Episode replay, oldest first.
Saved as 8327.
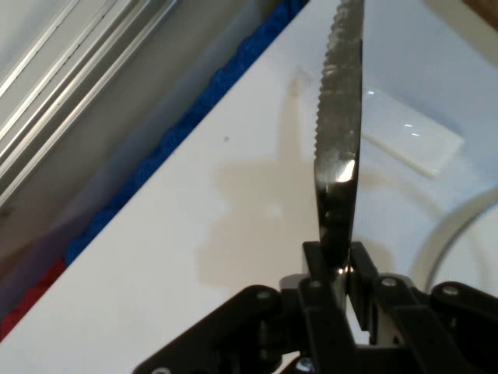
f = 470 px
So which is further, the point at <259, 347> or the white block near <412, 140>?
the white block near <412, 140>
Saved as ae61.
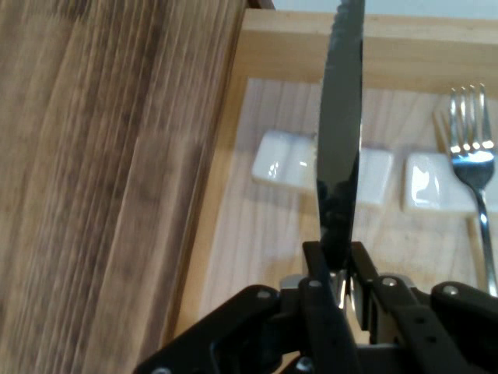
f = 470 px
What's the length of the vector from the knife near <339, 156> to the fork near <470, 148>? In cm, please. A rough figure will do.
about 23 cm
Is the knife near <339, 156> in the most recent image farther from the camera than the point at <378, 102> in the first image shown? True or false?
false
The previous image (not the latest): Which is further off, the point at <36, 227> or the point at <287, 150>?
the point at <36, 227>
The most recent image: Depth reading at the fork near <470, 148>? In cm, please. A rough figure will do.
about 34 cm
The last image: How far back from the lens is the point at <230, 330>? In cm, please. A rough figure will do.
about 12 cm
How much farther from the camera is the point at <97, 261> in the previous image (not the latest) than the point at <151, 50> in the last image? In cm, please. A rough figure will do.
8 cm
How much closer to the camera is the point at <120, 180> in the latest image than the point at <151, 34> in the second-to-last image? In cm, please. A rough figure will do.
16 cm
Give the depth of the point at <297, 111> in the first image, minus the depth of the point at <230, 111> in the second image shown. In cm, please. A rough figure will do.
-7 cm
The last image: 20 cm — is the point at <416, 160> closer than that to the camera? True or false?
false
